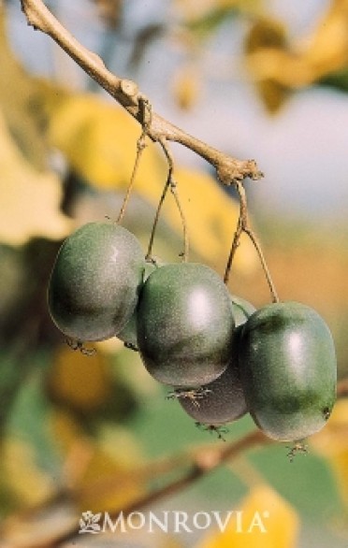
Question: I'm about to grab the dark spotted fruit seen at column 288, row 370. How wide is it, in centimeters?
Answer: about 1.9cm

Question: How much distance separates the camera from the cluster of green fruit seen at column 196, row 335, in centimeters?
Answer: about 28.9cm

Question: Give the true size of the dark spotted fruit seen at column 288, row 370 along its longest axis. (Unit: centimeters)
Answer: about 2.8cm

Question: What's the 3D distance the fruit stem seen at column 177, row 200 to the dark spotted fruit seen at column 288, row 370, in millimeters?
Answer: about 46mm

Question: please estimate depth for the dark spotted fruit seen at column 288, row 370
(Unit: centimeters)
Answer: about 28.8cm

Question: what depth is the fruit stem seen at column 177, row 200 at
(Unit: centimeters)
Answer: about 30.8cm

